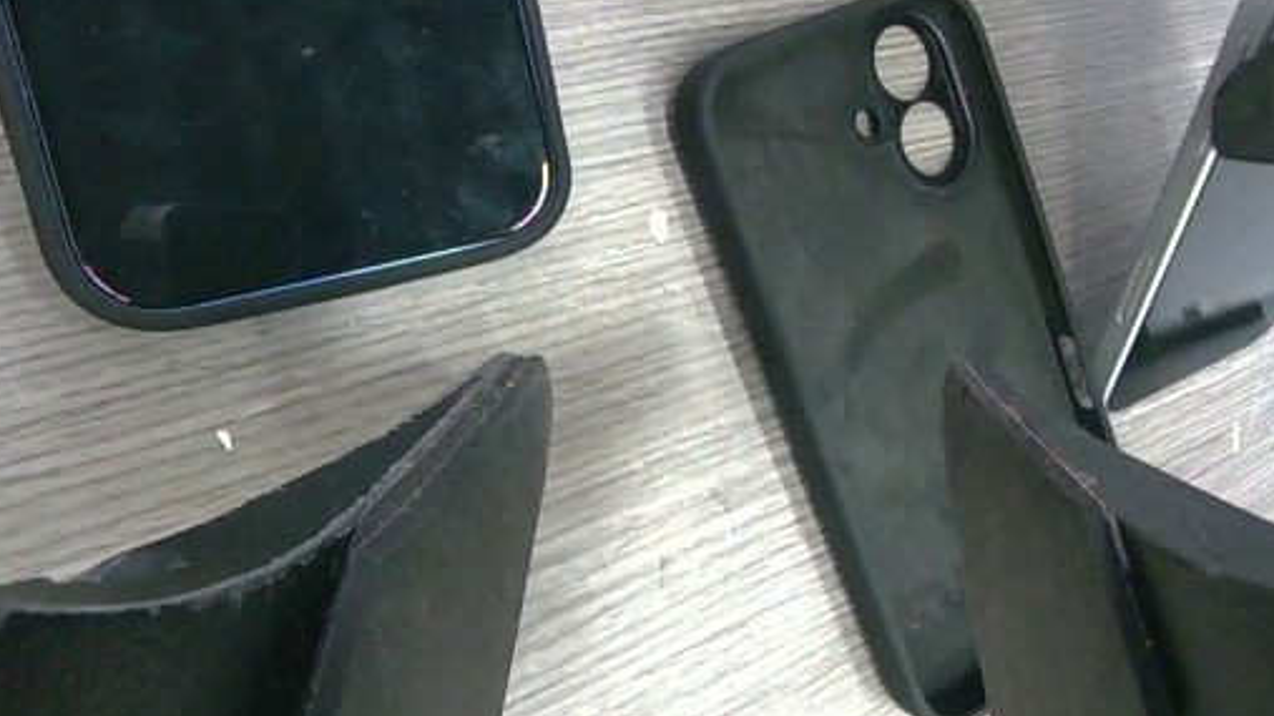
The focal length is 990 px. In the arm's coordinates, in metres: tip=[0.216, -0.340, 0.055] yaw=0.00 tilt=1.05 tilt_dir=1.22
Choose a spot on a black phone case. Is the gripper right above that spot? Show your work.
Black phone case: at (878, 272)
Going straight down, the gripper lands at: (635, 384)
Gap right in the image ≈ 0.053 m
Gap up in the image ≈ 0.023 m
Image right, in the arm's axes = (cos(yaw), sin(yaw)) = (cos(0.00), sin(0.00)) = (1.000, 0.000)
Image up, in the arm's axes = (-sin(yaw), cos(yaw)) = (0.000, 1.000)
Move = gap right × image right + gap up × image up = 0.053 × (1.000, 0.000) + 0.023 × (0.000, 1.000) = (0.053, 0.023) m
Goal = tip + move = (0.216, -0.340) + (0.053, 0.023) = (0.269, -0.317) m
Distance to move = √(0.053² + 0.023²) = 0.058 m
Lined up (within 0.02 m)? 0.058 ≥ 0.02, so no
